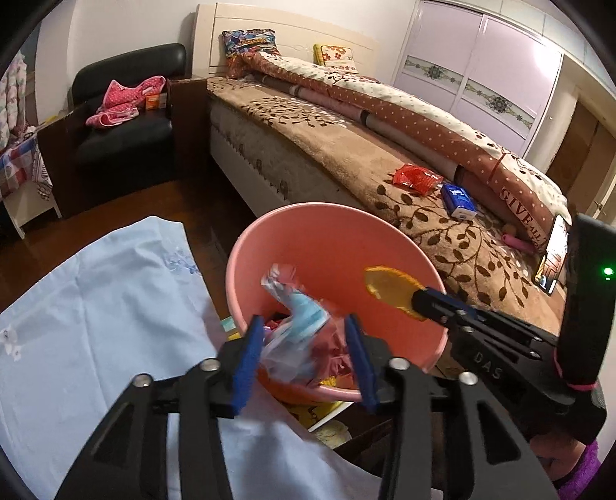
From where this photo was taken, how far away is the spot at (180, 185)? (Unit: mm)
1085
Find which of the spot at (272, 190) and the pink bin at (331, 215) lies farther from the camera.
spot at (272, 190)
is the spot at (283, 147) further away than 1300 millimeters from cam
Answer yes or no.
no
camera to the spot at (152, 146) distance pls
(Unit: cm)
87.0
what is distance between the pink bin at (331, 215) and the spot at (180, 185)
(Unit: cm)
111.1
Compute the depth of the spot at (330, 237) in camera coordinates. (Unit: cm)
30.5
